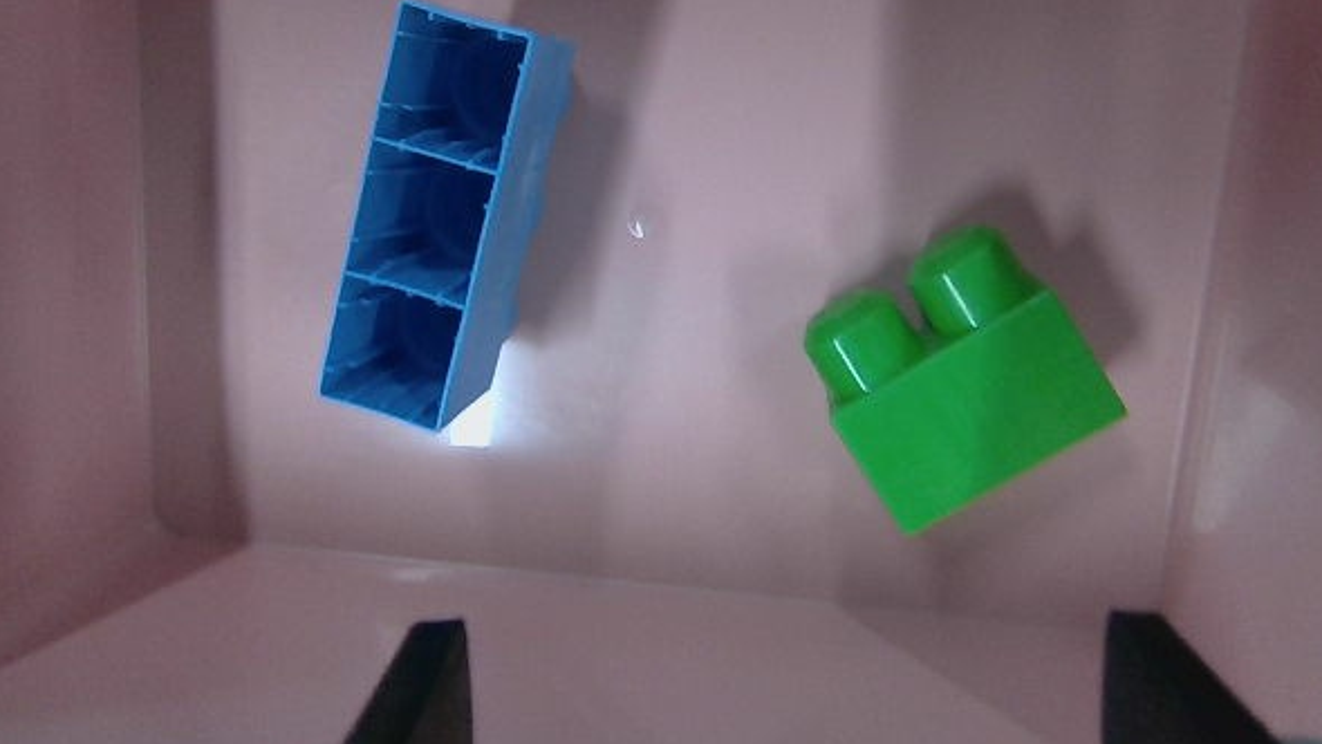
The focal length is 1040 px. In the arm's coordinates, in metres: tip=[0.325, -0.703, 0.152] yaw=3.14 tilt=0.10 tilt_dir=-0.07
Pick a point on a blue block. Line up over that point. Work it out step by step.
Blue block: pixel (478, 90)
Spot straight below the gripper: (794, 413)
Error right in the picture ≈ -0.076 m
Error up in the picture ≈ 0.092 m
Picture right, in the arm's axes = (cos(yaw), sin(yaw)) = (cos(3.14), sin(3.14)) = (-1.000, 0.002)
Picture up, in the arm's axes = (-sin(yaw), cos(yaw)) = (-0.002, -1.000)
Move = error right * picture right + error up * picture up = -0.076 * (-1.000, 0.002) + 0.092 * (-0.002, -1.000) = (0.076, -0.092) m
New position = tip + move = (0.325, -0.703) + (0.076, -0.092) = (0.401, -0.795) m
Length of the move = sqrt(0.076^2 + (-0.092)^2) = 0.119 m
Already lined up (within 0.02 m)? 0.119 >= 0.02, so no
